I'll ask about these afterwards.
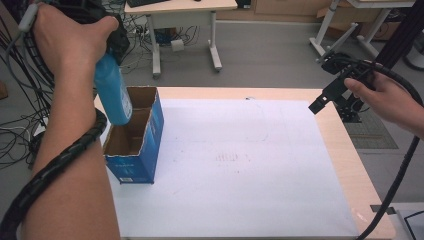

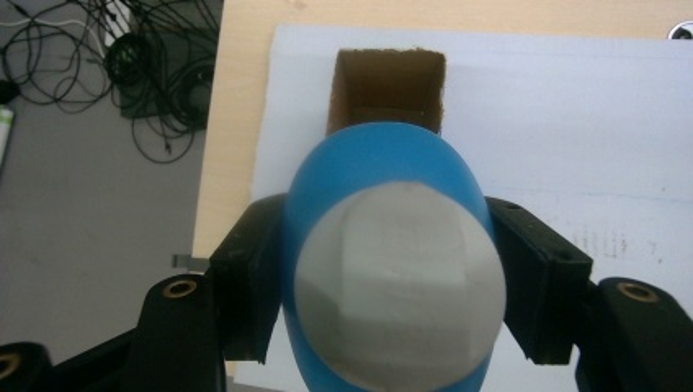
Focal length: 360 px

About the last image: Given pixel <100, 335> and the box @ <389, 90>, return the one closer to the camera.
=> the box @ <389, 90>
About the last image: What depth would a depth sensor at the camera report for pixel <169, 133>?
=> 1.250m
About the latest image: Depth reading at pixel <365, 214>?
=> 0.069m
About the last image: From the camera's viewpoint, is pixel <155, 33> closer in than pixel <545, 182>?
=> no
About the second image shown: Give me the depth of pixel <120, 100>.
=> 1.247m
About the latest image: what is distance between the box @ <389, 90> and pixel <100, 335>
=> 1.330m
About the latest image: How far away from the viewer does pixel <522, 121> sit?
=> 0.447m
